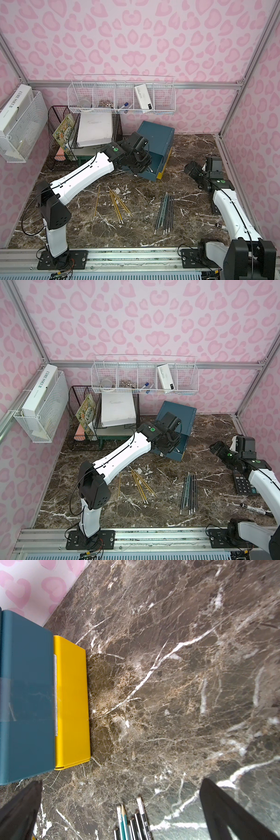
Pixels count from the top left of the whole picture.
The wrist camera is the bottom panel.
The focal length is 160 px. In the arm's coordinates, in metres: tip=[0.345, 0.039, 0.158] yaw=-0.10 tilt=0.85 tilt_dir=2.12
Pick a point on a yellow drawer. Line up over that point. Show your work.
Yellow drawer: at (72, 701)
Going straight down, the gripper lands at: (178, 757)
Gap right in the picture ≈ -0.158 m
Gap up in the picture ≈ 0.079 m
Picture right, in the arm's axes = (cos(yaw), sin(yaw)) = (cos(-0.10), sin(-0.10)) = (0.995, -0.100)
Picture up, in the arm's axes = (-sin(yaw), cos(yaw)) = (0.100, 0.995)
Move = gap right × picture right + gap up × picture up = -0.158 × (0.995, -0.100) + 0.079 × (0.100, 0.995) = (-0.149, 0.094) m
Goal = tip + move = (0.345, 0.039) + (-0.149, 0.094) = (0.196, 0.133) m
Length of the move = √((-0.149)² + 0.094²) = 0.176 m
Lined up to begin with (within 0.02 m)? 0.176 ≥ 0.02, so no
